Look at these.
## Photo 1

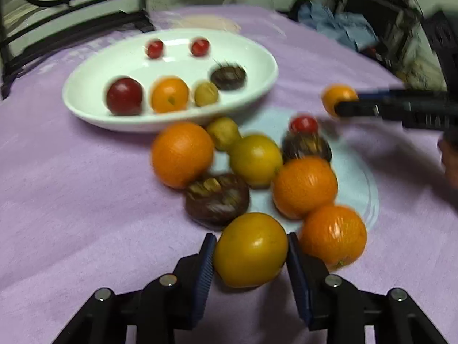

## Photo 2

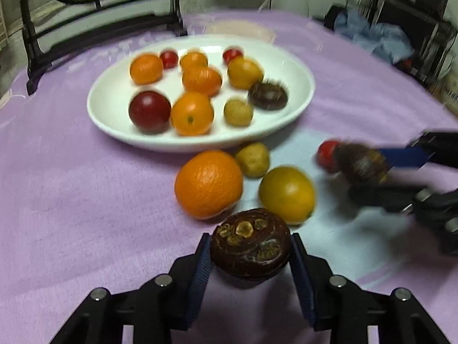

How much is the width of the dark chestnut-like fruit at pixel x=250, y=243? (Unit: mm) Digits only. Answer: 40
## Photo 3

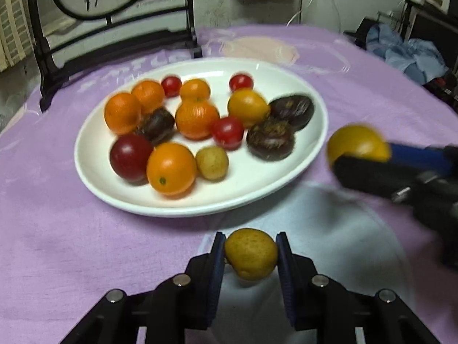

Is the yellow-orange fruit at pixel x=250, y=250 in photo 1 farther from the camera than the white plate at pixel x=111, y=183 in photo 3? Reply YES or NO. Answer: NO
